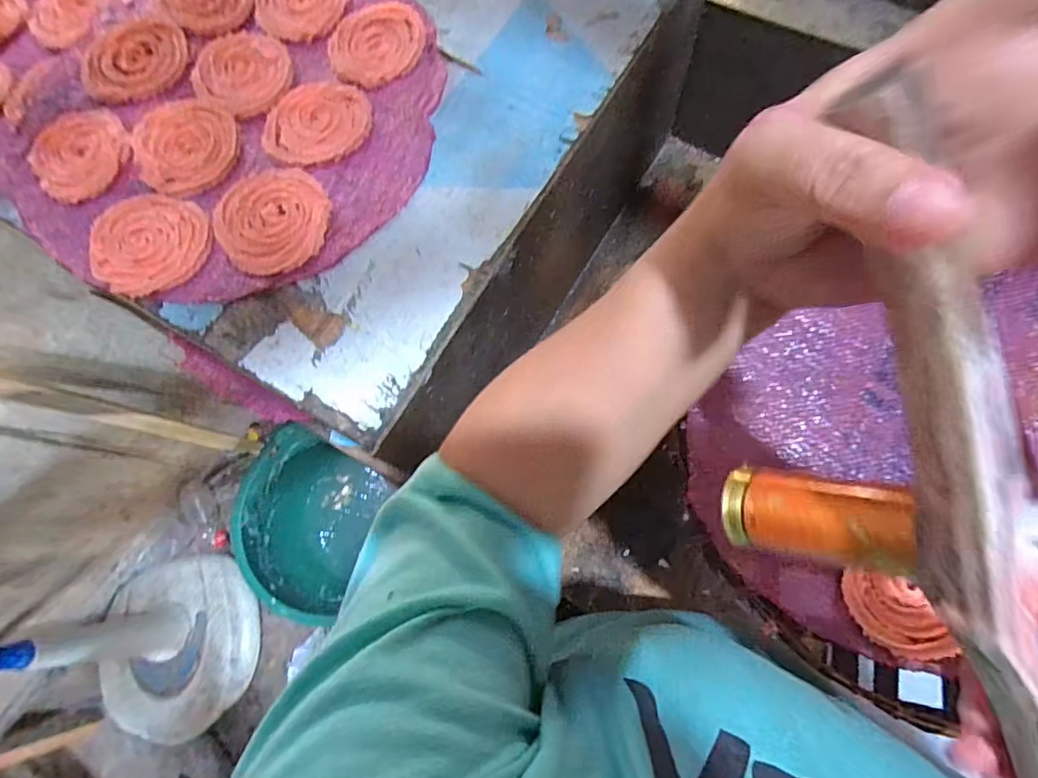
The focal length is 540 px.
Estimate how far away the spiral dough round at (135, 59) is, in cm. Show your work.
Opposite edges: (82, 59), (189, 59)
True span ≈ 8.8 cm
Apparent span = 189 - 82 = 107 px
Depth = focal length × true span / apparent span = 540 × 8.8 / 107 = 44.4 cm
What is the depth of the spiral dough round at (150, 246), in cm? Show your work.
Opposite edges: (89, 241), (212, 241)
True span ≈ 9.1 cm
Apparent span = 212 - 89 = 123 px
Depth = focal length × true span / apparent span = 540 × 9.1 / 123 = 40.0 cm
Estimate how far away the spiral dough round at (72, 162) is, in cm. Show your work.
Opposite edges: (28, 154), (129, 154)
True span ≈ 7.9 cm
Apparent span = 129 - 28 = 101 px
Depth = focal length × true span / apparent span = 540 × 7.9 / 101 = 42.2 cm
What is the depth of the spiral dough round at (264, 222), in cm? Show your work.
Opposite edges: (211, 221), (330, 221)
True span ≈ 8.7 cm
Apparent span = 330 - 211 = 119 px
Depth = focal length × true span / apparent span = 540 × 8.7 / 119 = 39.5 cm
